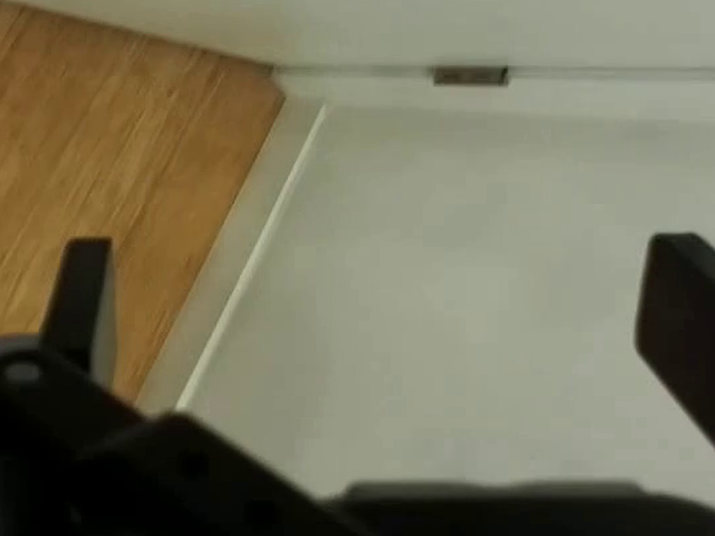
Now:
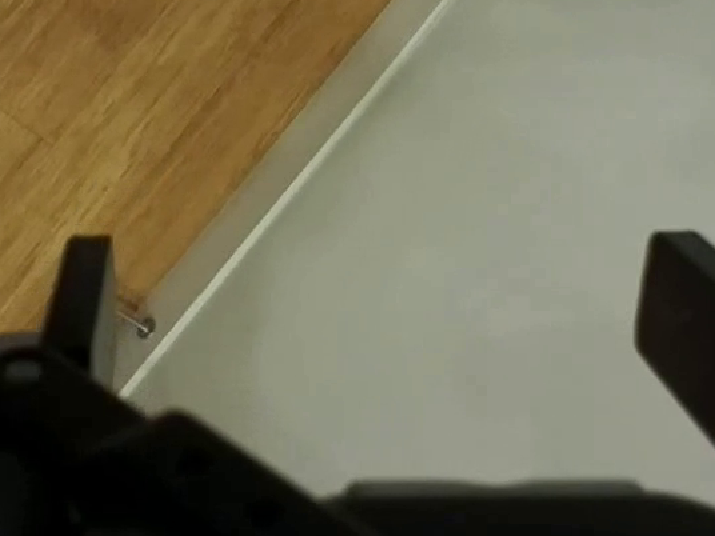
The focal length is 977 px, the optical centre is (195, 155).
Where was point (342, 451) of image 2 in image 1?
out of view
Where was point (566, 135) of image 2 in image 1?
[425, 296]
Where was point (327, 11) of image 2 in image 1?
[173, 225]
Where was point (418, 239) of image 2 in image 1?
[310, 437]
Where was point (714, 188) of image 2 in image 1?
[574, 316]
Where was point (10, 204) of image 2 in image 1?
out of view
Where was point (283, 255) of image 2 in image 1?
hidden
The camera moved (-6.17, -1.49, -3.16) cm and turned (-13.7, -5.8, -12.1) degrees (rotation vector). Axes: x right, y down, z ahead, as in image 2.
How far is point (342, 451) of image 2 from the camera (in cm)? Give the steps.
Match in image 1: out of view, so can't triangulate
Depth by eye: about 105.1 cm
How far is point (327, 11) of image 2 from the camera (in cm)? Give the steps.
Match in image 1: (173, 225)
Lens distortion: small
With the camera's turn undone = (173, 225) rotated by (13.7, 5.8, 12.1) degrees = (283, -5)
Parallax in x = 283 - 327 = -44 px
Pixels from centre = 283 - 195 = 88 px
Depth = (focal length * move right - pixels from centre * move ahead) / parallax = (977 * (-6.17) - 88 * (-3.16)) / (-44) = (-6028.09 - (-278.08)) / (-44) = -5750.01 / (-44) = 130.7 cm
